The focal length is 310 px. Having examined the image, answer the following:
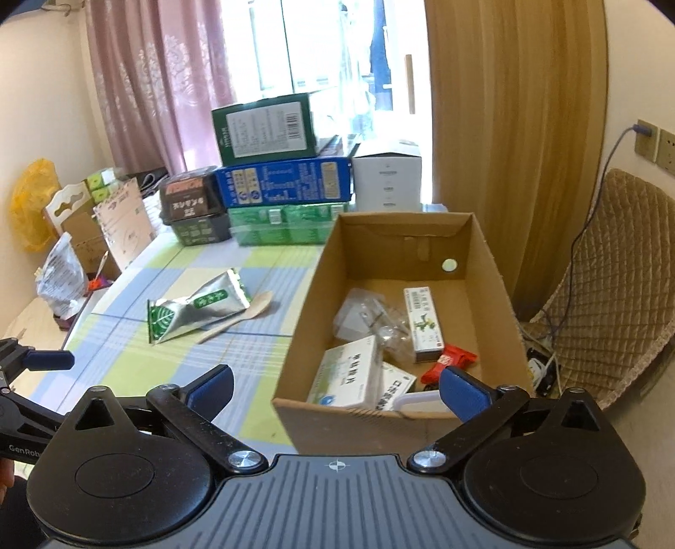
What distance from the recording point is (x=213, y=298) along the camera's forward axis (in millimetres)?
506

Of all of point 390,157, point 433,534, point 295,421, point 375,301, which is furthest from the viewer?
point 390,157

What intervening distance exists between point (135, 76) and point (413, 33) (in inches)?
62.21

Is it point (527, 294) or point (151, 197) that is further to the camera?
point (151, 197)

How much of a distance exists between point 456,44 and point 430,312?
590mm

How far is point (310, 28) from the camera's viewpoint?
55.40 inches

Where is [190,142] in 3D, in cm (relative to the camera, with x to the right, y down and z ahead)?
(-81.2, -84.6, 149.1)

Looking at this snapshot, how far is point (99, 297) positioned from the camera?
37.74 inches

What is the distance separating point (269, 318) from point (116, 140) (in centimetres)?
193.4

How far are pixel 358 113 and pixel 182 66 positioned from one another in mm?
1201

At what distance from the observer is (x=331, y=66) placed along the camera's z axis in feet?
5.165

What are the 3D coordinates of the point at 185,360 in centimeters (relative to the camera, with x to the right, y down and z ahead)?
(-23.7, 10.5, 45.4)

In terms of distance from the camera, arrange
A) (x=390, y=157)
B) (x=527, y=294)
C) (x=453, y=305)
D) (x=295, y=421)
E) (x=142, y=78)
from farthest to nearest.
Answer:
1. (x=142, y=78)
2. (x=527, y=294)
3. (x=390, y=157)
4. (x=453, y=305)
5. (x=295, y=421)

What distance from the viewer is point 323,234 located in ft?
2.086

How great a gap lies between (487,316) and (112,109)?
2.242 m

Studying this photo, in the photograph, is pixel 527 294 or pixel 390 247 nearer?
pixel 390 247

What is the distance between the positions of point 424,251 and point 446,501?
47.4cm

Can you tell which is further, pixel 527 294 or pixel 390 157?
pixel 527 294

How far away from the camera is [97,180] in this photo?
3.921 feet

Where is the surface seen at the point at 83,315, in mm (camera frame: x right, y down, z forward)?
(-893, 76, 858)

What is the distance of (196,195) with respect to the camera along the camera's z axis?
0.637 meters

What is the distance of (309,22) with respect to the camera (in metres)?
1.380

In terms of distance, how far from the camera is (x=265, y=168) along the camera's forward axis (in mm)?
571
